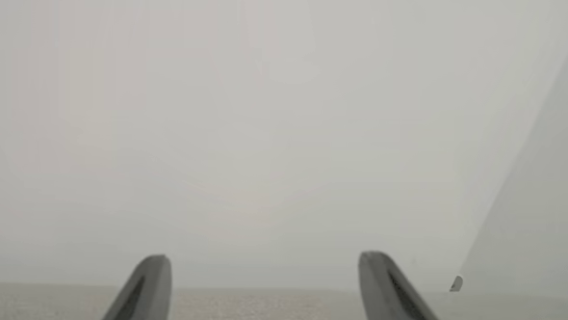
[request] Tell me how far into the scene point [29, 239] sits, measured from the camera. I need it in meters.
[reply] I'd estimate 0.457 m.
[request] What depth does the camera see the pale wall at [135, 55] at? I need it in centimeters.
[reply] Estimated at 44.1 cm.
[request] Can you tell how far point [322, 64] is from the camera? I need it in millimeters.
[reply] Maybe 524 mm.
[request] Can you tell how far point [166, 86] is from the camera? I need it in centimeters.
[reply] I'd say 46.3 cm.
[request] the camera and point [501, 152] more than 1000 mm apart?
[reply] No.
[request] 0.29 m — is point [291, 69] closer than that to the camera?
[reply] No.
